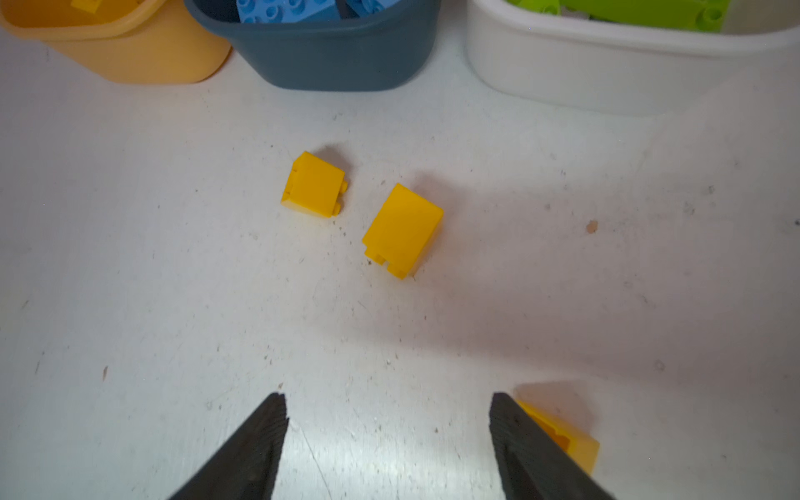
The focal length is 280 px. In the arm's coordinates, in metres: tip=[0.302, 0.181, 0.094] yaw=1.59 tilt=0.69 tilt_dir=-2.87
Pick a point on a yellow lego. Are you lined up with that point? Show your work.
Yellow lego: pixel (398, 236)
Where the gripper would land if lowered vertically: (408, 363)
Offset right in the image ≈ 0.000 m
Offset up in the image ≈ 0.068 m
Image right, in the arm's axes = (cos(yaw), sin(yaw)) = (cos(1.59), sin(1.59)) = (-0.019, 1.000)
Image up, in the arm's axes = (-sin(yaw), cos(yaw)) = (-1.000, -0.019)
Move = offset right * image right + offset up * image up = 0.000 * (-0.019, 1.000) + 0.068 * (-1.000, -0.019) = (-0.068, -0.001) m
Goal = tip + move = (0.302, 0.181) + (-0.068, -0.001) = (0.234, 0.180) m
Length of the move = sqrt((-0.068)^2 + (-0.001)^2) = 0.068 m
Lined up (within 0.02 m)? 0.068 >= 0.02, so no
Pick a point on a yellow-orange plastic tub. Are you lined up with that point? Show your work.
Yellow-orange plastic tub: pixel (137, 42)
Where the gripper would land if lowered vertically: (408, 363)
Offset right in the image ≈ -0.170 m
Offset up in the image ≈ 0.198 m
Image right, in the arm's axes = (cos(yaw), sin(yaw)) = (cos(1.59), sin(1.59)) = (-0.019, 1.000)
Image up, in the arm's axes = (-sin(yaw), cos(yaw)) = (-1.000, -0.019)
Move = offset right * image right + offset up * image up = -0.170 * (-0.019, 1.000) + 0.198 * (-1.000, -0.019) = (-0.195, -0.174) m
Goal = tip + move = (0.302, 0.181) + (-0.195, -0.174) = (0.107, 0.007) m
Length of the move = sqrt((-0.195)^2 + (-0.174)^2) = 0.261 m
Lined up (within 0.02 m)? 0.261 >= 0.02, so no
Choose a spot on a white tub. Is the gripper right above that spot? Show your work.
White tub: pixel (604, 66)
Where the gripper would land if lowered vertically: (408, 363)
Offset right in the image ≈ 0.105 m
Offset up in the image ≈ 0.137 m
Image right, in the arm's axes = (cos(yaw), sin(yaw)) = (cos(1.59), sin(1.59)) = (-0.019, 1.000)
Image up, in the arm's axes = (-sin(yaw), cos(yaw)) = (-1.000, -0.019)
Move = offset right * image right + offset up * image up = 0.105 * (-0.019, 1.000) + 0.137 * (-1.000, -0.019) = (-0.139, 0.102) m
Goal = tip + move = (0.302, 0.181) + (-0.139, 0.102) = (0.163, 0.283) m
Length of the move = sqrt((-0.139)^2 + 0.102^2) = 0.172 m
Lined up (within 0.02 m)? 0.172 >= 0.02, so no
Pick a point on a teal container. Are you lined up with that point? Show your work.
Teal container: pixel (362, 54)
Where the gripper would land if lowered vertically: (408, 363)
Offset right in the image ≈ -0.016 m
Offset up in the image ≈ 0.166 m
Image right, in the arm's axes = (cos(yaw), sin(yaw)) = (cos(1.59), sin(1.59)) = (-0.019, 1.000)
Image up, in the arm's axes = (-sin(yaw), cos(yaw)) = (-1.000, -0.019)
Move = offset right * image right + offset up * image up = -0.016 * (-0.019, 1.000) + 0.166 * (-1.000, -0.019) = (-0.166, -0.019) m
Goal = tip + move = (0.302, 0.181) + (-0.166, -0.019) = (0.136, 0.162) m
Length of the move = sqrt((-0.166)^2 + (-0.019)^2) = 0.167 m
Lined up (within 0.02 m)? 0.167 >= 0.02, so no
